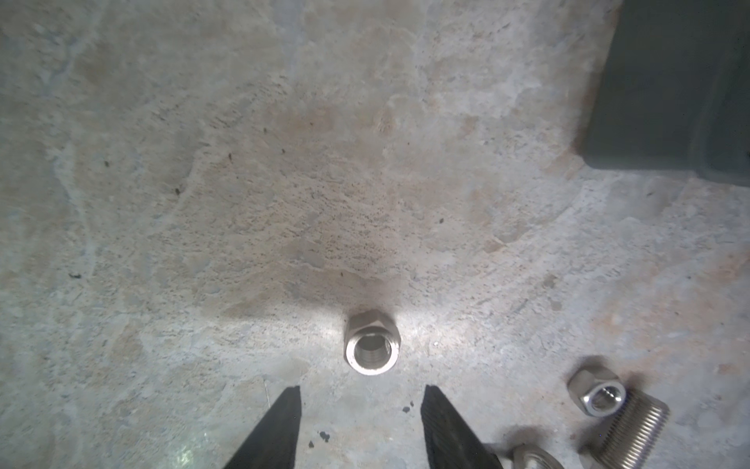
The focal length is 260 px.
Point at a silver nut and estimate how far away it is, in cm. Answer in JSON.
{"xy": [371, 339], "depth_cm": 12.5}
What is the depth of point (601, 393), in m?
0.14
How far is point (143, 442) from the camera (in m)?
0.14
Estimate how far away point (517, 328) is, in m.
0.13
